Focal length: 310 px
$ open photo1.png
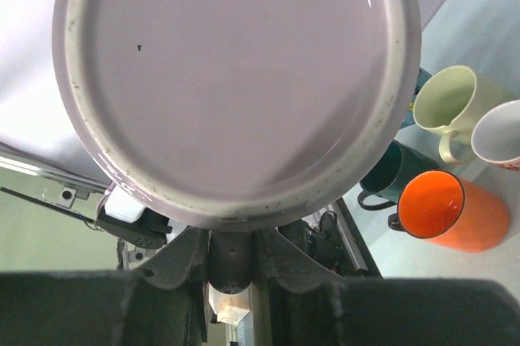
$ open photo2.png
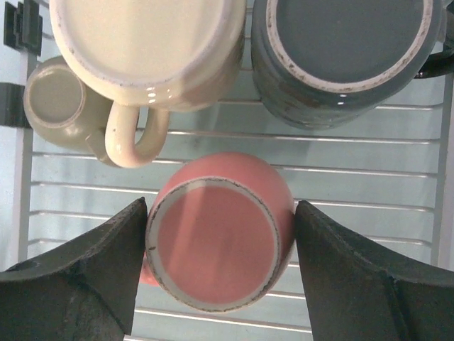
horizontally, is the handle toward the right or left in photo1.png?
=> right
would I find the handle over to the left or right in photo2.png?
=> left
